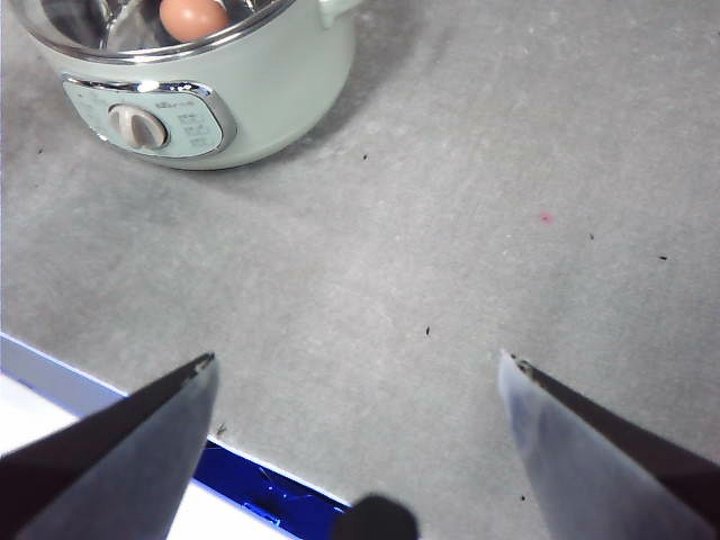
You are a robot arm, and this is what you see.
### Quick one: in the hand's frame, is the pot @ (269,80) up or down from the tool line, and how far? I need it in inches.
The gripper should go 2.6 inches up.

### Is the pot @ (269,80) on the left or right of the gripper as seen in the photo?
Going by the photo, left.

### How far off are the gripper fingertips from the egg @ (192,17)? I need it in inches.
approx 15.8 inches

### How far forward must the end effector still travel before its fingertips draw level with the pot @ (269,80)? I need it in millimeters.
Around 280 millimeters forward.

